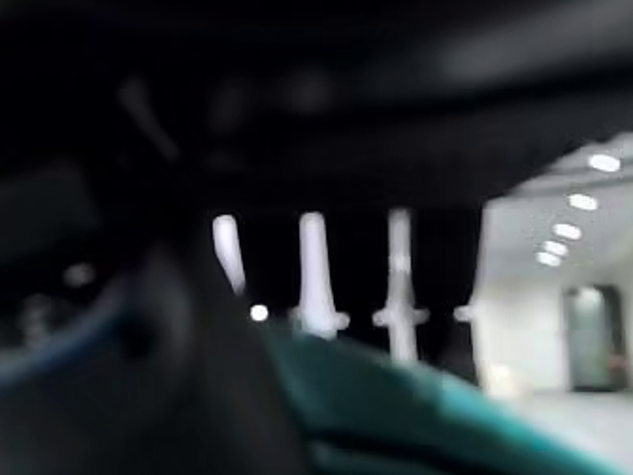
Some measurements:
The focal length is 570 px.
Report the depth value at the point at (242,83). Give it in mm. The point at (242,83) sits about 66 millimeters away.
Along the viewing direction, how far away is the point at (387,206) in mm? Roughly 85 millimeters.
Now find how far the point at (479,149) is from the point at (55,468). Give it in mm. The distance is about 66 millimeters.
For this image, determine the depth of the point at (479,149). Give it in mm. 74 millimeters, roughly.
